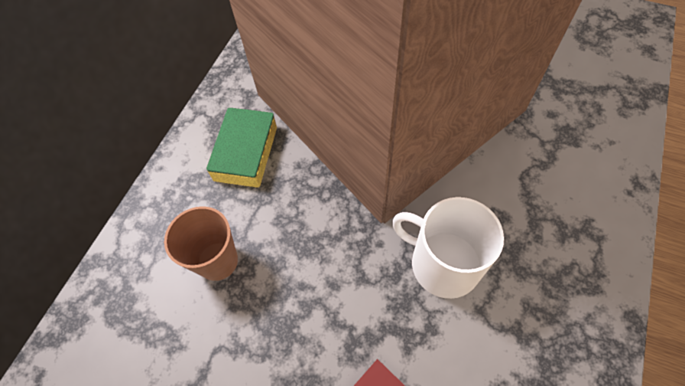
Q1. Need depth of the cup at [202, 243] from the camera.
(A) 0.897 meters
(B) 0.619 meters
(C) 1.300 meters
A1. B

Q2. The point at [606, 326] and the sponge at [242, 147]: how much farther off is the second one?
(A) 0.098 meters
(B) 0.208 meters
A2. A

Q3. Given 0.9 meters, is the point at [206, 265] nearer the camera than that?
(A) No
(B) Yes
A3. B

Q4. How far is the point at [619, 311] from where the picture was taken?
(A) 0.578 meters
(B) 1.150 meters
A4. A

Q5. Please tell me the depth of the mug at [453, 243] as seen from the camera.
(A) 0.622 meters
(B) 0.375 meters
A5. A

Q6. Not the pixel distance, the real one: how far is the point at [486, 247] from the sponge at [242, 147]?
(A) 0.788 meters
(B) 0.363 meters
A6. B

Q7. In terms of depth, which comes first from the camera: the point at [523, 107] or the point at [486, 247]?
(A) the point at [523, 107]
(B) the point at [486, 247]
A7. B

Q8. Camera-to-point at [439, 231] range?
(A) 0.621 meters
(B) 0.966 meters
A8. A

